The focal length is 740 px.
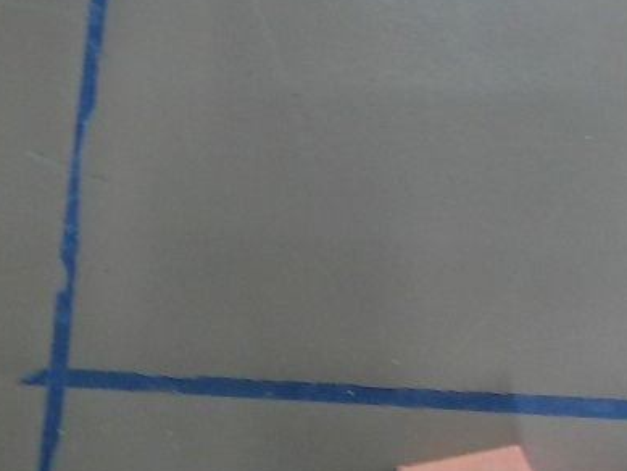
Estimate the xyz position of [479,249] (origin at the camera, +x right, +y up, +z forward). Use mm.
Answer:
(85, -7, 378)

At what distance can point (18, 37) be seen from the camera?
0.42 m

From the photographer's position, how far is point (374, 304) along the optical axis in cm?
38.5

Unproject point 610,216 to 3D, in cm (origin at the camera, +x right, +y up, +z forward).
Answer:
(15.1, 0.9, 36.9)

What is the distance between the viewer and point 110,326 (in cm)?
40.5

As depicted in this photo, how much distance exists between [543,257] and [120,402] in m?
0.23

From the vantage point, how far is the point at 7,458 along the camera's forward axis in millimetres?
410

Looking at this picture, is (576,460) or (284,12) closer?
(576,460)

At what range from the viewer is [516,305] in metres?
0.38

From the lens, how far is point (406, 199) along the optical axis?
0.39 m

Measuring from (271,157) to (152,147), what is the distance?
6.5 cm

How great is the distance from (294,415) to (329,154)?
0.444 ft

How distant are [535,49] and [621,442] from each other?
0.20 metres

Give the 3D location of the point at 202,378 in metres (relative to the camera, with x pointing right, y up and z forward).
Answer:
(-0.057, -0.073, 0.397)

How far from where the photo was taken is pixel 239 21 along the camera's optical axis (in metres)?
0.40

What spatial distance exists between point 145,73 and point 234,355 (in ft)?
0.52

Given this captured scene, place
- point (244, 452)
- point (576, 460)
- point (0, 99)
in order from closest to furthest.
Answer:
point (576, 460) → point (244, 452) → point (0, 99)

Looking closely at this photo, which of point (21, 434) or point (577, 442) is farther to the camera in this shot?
point (21, 434)

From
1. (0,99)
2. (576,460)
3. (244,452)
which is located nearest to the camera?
(576,460)

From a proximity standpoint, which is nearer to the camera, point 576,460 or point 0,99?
point 576,460

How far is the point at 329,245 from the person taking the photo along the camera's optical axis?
39.0 centimetres

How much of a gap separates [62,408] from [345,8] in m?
0.26

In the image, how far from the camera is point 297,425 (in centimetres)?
38.8
